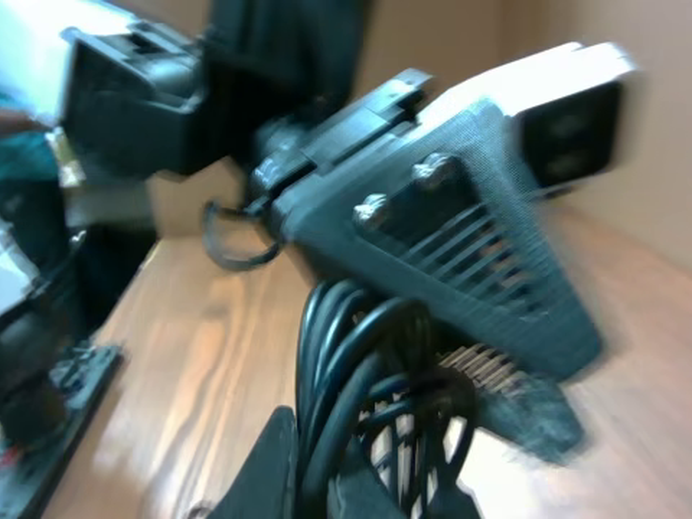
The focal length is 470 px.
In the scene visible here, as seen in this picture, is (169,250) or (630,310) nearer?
(630,310)

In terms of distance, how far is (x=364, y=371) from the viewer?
3.52 inches

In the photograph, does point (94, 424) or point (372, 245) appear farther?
point (94, 424)

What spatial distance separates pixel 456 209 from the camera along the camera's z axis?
0.120 m

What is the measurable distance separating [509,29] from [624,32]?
0.185 metres

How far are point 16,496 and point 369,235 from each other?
1.377 feet

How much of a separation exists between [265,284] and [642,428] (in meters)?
0.490

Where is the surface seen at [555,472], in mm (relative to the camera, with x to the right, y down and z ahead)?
(166, 169, 381)

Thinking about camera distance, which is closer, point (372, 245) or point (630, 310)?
point (372, 245)

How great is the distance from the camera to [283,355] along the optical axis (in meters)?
0.549

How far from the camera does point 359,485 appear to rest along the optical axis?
63mm

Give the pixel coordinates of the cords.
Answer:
(353, 376)

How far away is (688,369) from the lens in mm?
471

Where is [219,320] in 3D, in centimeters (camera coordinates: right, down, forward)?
(-17.3, 8.4, 62.9)

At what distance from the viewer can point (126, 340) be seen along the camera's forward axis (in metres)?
0.606

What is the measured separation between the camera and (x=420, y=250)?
4.66 inches

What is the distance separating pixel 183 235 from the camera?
0.926 metres

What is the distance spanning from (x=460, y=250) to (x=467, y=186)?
0.66 inches
